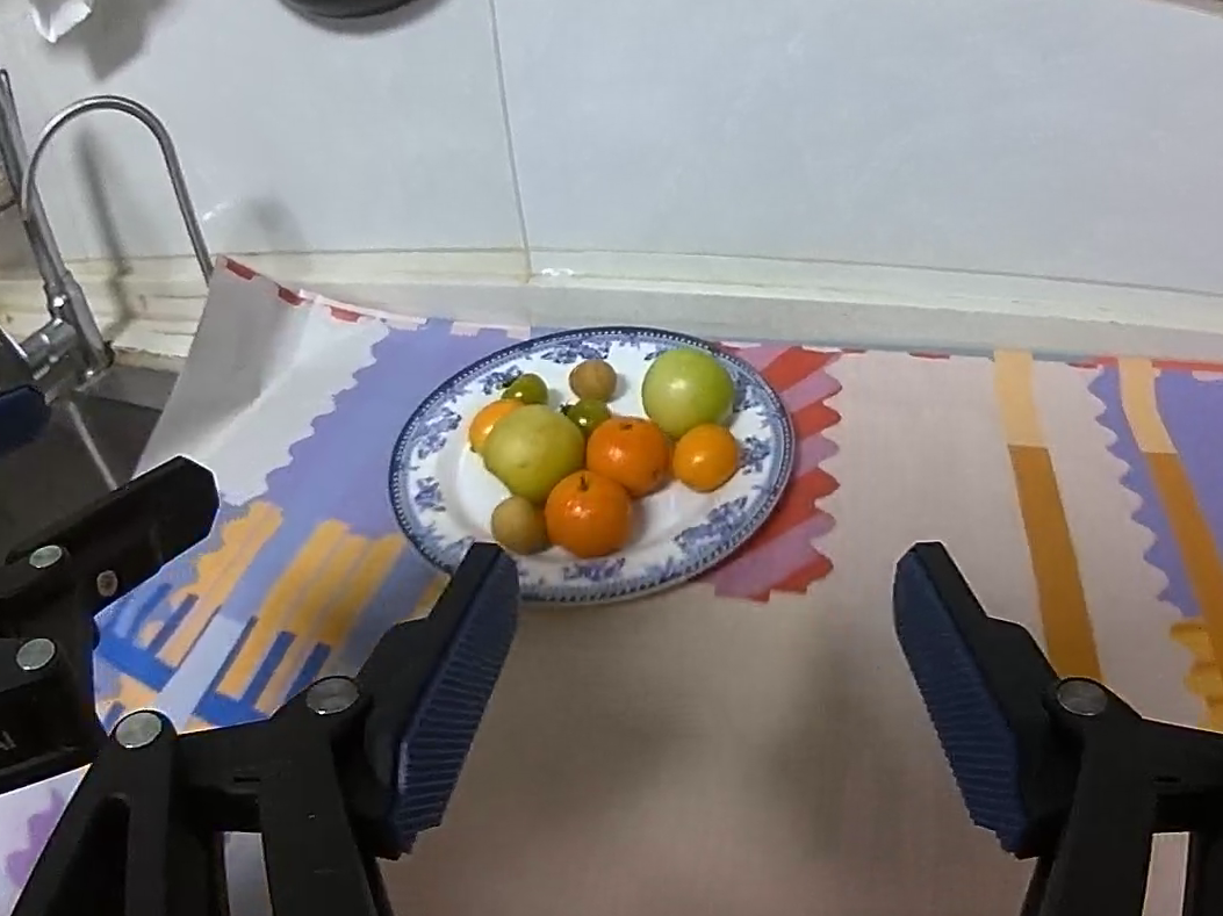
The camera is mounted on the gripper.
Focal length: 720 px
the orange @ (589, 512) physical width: 3.9 centimeters
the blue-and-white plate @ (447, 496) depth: 35.2 centimeters
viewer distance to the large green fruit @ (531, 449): 32.9 centimeters
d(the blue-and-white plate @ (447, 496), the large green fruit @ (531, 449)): 6.4 centimeters
